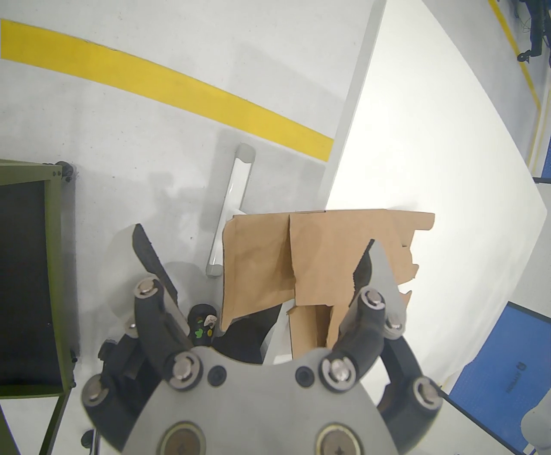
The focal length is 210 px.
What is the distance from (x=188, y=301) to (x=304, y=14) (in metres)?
1.155

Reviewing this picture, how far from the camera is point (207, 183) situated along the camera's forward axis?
28.47 inches

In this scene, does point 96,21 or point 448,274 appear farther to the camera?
point 96,21

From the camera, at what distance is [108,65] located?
0.539m

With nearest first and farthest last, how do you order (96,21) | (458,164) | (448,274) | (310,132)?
1. (458,164)
2. (448,274)
3. (96,21)
4. (310,132)

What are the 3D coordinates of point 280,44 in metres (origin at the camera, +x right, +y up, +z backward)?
(0.063, 0.662, -0.700)

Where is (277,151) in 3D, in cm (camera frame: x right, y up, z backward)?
(5.4, 30.6, -79.7)

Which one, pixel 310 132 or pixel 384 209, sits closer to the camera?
pixel 384 209

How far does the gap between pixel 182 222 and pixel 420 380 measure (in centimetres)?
74.0

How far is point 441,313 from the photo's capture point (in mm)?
371

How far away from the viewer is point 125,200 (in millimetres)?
637

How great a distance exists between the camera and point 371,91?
6.16 inches

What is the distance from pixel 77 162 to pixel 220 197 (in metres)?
0.430

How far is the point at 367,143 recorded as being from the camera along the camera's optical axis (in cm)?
16.9

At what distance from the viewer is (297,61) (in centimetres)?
74.0

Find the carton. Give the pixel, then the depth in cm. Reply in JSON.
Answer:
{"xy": [327, 250], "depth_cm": 18.0}

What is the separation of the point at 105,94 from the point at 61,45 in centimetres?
16.4

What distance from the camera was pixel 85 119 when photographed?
0.551 m
